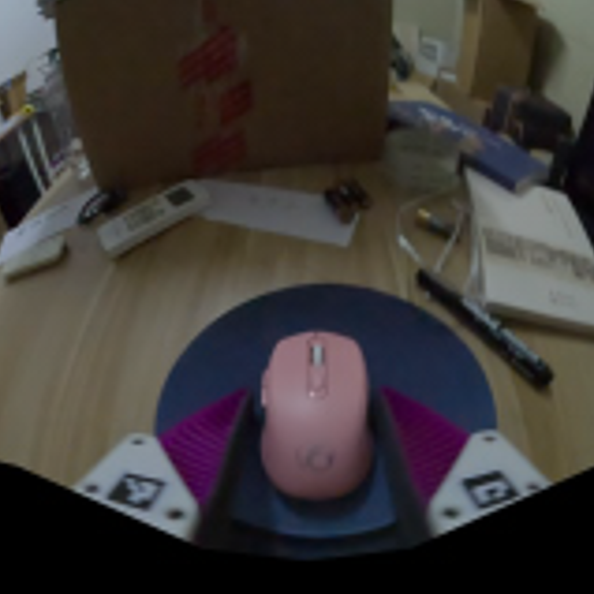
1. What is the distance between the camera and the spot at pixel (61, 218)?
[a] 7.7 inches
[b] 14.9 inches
[b]
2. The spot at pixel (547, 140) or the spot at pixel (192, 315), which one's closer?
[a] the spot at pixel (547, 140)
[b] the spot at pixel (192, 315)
[b]
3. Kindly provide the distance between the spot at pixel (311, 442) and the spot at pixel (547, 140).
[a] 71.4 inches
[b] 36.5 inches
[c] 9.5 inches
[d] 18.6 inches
[a]
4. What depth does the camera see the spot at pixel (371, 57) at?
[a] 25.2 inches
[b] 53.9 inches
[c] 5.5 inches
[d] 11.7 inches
[d]
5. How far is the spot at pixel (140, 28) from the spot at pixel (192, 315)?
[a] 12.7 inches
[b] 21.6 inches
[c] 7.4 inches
[a]
